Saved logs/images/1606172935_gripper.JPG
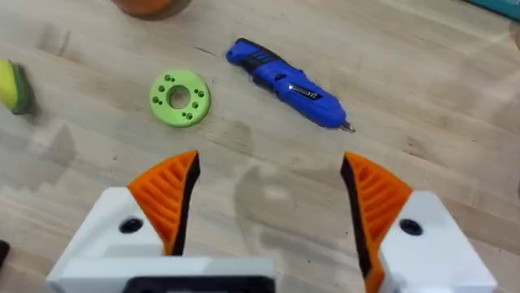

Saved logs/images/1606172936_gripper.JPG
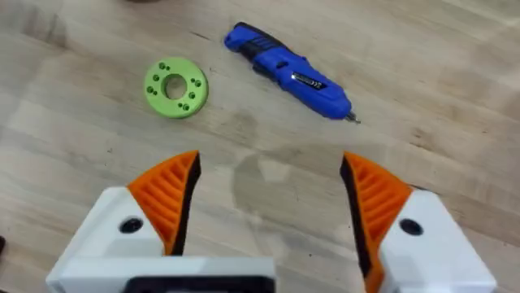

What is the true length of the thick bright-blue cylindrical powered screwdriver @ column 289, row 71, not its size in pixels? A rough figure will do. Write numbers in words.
Nine inches

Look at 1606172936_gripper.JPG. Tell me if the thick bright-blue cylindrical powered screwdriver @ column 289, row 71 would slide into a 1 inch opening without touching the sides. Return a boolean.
False

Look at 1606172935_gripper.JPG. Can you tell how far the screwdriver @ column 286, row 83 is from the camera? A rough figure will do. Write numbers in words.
Seventeen inches

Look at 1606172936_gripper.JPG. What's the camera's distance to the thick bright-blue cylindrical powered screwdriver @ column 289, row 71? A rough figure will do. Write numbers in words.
Sixteen inches

